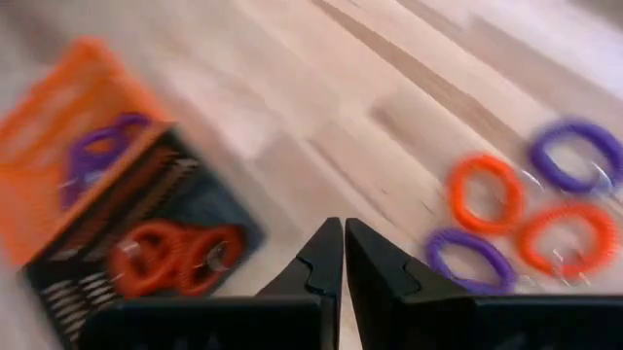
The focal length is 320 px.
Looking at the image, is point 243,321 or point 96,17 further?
point 96,17

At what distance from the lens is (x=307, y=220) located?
23.8 cm

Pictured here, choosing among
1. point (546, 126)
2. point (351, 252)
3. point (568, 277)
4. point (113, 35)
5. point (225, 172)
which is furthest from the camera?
point (113, 35)

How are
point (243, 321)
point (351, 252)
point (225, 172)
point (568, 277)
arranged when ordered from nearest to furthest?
point (243, 321) → point (351, 252) → point (568, 277) → point (225, 172)

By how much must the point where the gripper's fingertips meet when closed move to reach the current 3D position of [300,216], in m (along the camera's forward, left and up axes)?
(0.131, 0.021, -0.012)

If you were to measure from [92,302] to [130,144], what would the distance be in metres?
0.13

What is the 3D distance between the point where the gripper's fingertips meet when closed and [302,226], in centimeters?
13.2

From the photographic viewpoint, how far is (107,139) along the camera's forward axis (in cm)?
27.7

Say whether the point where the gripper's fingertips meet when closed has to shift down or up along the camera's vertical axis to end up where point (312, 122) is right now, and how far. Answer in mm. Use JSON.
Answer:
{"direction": "up", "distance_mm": 61}

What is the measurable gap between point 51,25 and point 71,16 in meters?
0.03

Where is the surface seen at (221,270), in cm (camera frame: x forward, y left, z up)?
(23.4, 6.9, -7.0)

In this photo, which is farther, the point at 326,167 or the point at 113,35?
the point at 113,35

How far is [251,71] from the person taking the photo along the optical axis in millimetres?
275

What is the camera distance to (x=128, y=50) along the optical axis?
314 mm

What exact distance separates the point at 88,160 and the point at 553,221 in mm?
353

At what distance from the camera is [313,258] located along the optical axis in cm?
7.4

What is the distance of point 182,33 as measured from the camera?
30.1 cm

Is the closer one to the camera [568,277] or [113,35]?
[568,277]

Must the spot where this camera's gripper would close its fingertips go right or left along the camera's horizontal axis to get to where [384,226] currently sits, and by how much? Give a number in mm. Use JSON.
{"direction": "right", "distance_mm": 39}

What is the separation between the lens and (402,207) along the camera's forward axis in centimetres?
22.3

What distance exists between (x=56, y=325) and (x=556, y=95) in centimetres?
37.4

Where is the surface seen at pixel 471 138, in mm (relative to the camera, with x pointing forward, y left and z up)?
(222, -110, 27)

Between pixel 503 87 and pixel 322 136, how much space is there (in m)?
0.13

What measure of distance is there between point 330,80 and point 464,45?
104 millimetres

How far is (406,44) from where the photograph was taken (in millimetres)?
248

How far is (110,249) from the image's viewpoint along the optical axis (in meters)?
0.26

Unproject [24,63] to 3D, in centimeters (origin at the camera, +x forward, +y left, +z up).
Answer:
(34.6, 31.9, 12.4)
